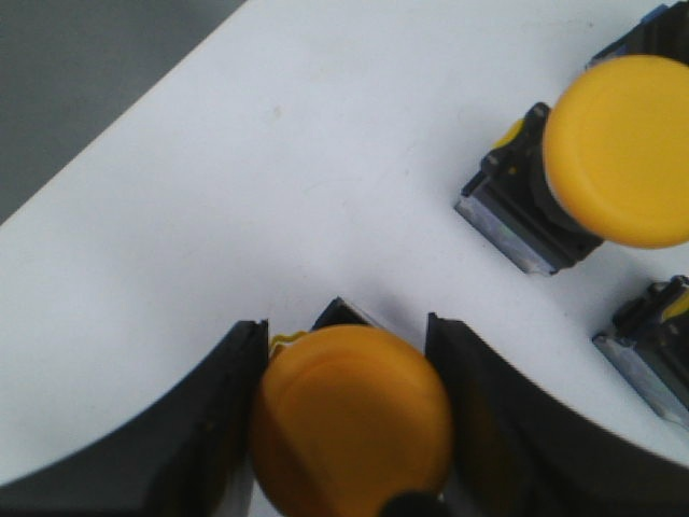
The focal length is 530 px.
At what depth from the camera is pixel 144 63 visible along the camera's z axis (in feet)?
3.304

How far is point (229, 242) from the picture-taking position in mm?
173

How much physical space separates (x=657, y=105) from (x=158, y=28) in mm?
1068

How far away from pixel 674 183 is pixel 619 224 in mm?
13

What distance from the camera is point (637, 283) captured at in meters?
0.174

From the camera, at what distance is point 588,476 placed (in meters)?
0.064

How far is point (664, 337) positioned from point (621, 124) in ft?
0.210

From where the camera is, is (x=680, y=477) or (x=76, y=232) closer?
(x=680, y=477)

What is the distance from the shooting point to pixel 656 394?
15.5cm

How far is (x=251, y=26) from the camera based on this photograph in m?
0.182

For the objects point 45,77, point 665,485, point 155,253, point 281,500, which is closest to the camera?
point 665,485

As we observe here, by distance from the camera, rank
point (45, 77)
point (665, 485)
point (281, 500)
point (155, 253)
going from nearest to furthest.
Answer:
1. point (665, 485)
2. point (281, 500)
3. point (155, 253)
4. point (45, 77)

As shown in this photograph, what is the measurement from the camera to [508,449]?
0.250 ft

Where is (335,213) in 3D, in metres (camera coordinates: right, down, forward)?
(-0.003, -0.007, 0.175)

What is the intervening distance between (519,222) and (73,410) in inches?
5.72

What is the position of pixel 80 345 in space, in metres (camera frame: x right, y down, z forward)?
(-0.084, 0.035, 0.168)

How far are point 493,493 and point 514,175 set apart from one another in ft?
0.265

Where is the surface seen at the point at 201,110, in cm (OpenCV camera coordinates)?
(-4.8, -4.2, 17.8)

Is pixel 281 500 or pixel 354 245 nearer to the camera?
pixel 281 500

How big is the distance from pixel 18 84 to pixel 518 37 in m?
1.069

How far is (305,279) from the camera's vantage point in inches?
6.78

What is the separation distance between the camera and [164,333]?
0.169 metres

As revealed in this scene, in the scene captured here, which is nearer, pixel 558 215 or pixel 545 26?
pixel 558 215
